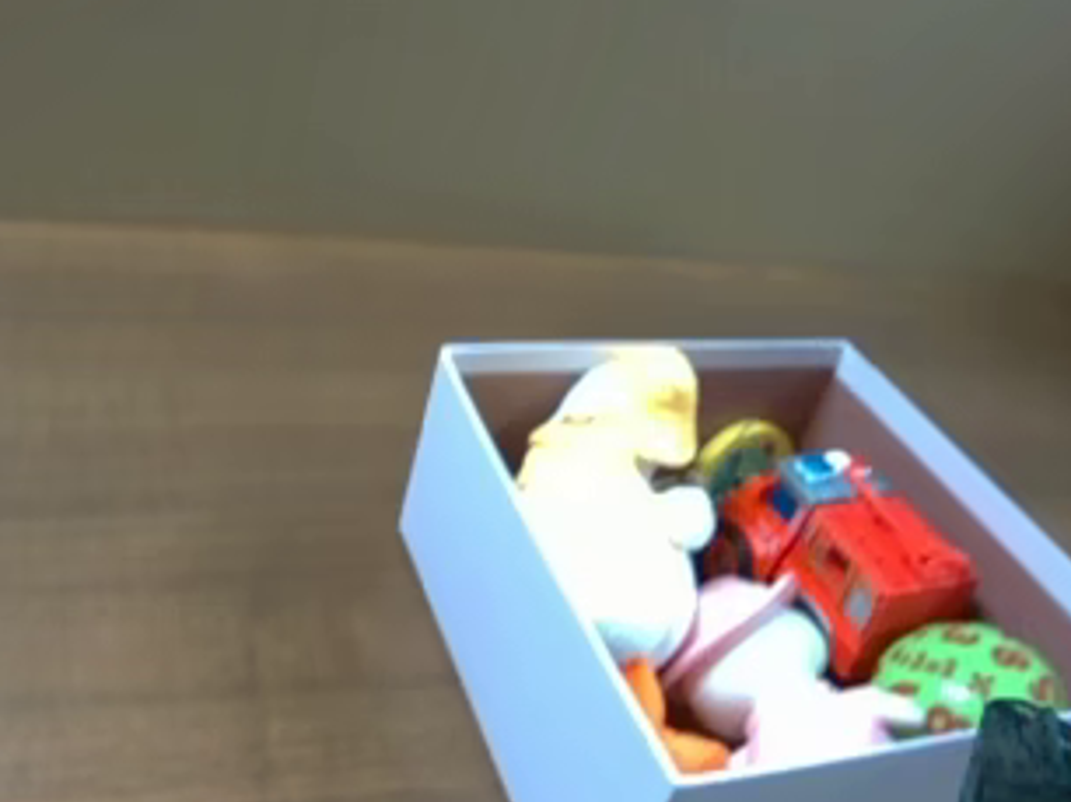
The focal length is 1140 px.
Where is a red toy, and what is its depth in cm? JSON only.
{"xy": [817, 523], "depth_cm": 42.2}
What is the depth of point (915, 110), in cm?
72.2
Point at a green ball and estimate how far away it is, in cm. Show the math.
Location: (957, 663)
Opposite edges: (884, 689), (1042, 657)
Span in pixels = √((1042 − 884)² + (689 − 657)²) = 161 px
Real span ≈ 5.1 cm
Depth = focal length × real span ÷ span in pixels = 1140 × 5.1 ÷ 161 = 36.1 cm
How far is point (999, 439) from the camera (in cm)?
62.3
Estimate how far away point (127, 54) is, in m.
0.59
